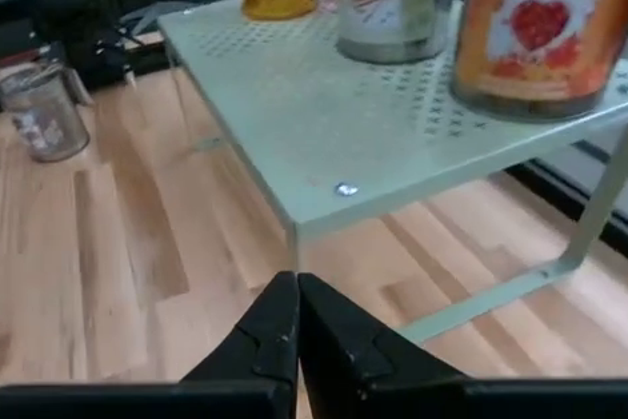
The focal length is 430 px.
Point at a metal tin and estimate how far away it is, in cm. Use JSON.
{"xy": [394, 4], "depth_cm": 25.6}
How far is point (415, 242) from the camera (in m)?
0.36
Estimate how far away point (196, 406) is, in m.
0.03
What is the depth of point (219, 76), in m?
0.30
